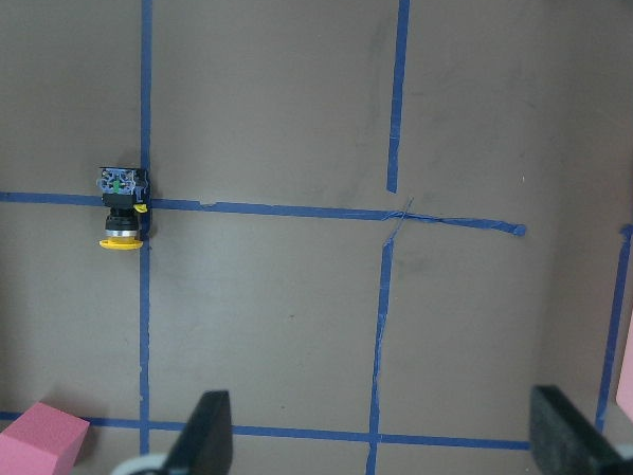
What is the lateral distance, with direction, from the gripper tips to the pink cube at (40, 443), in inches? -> left 11.8
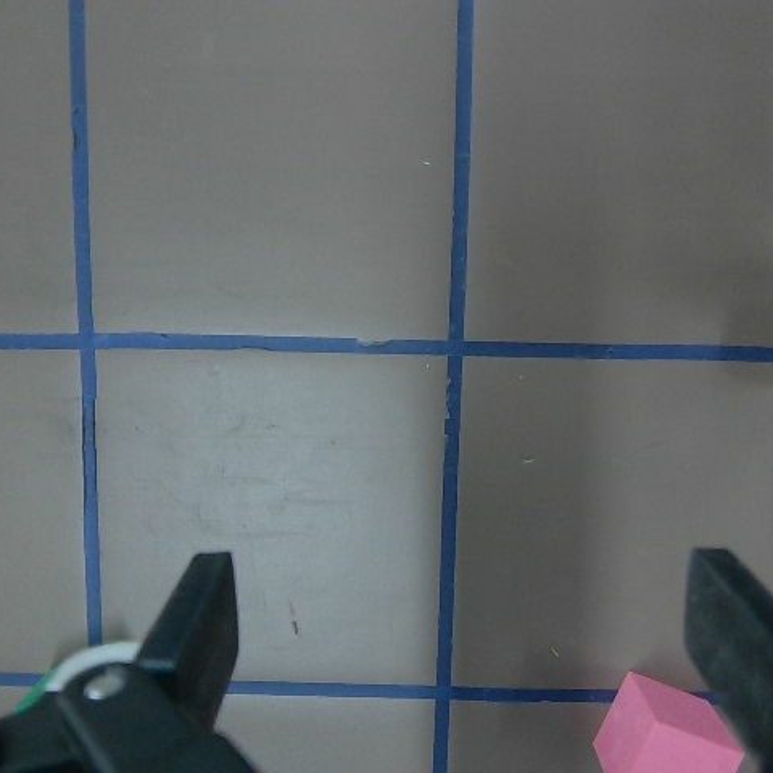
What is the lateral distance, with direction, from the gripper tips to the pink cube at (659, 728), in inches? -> right 5.3
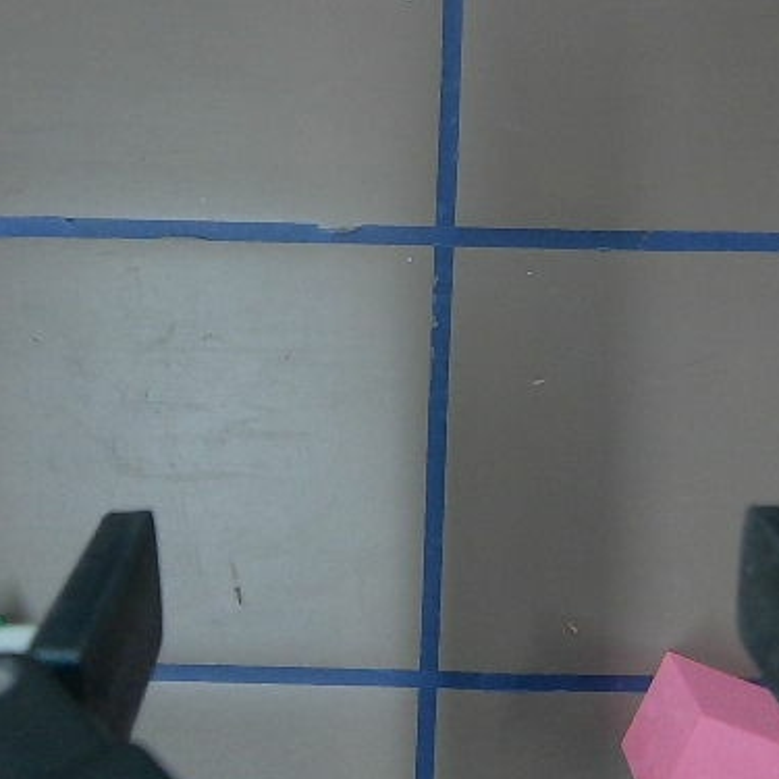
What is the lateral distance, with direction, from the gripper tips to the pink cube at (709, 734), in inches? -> right 5.4
